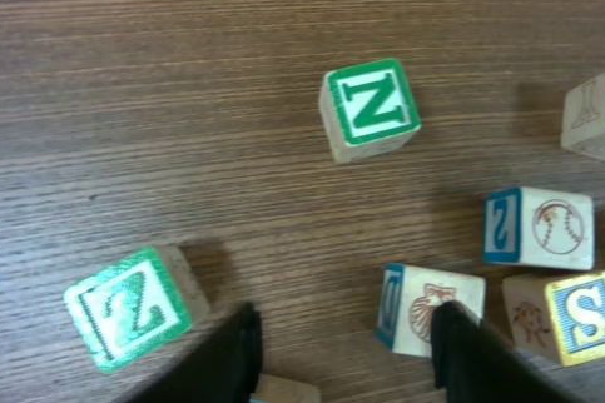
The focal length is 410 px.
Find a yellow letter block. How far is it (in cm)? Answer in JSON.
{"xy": [565, 308], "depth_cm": 14.8}
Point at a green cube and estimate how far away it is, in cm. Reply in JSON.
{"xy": [135, 304], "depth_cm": 13.2}
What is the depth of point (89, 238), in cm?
16.2
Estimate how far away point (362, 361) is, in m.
0.167
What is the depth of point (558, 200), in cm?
15.4
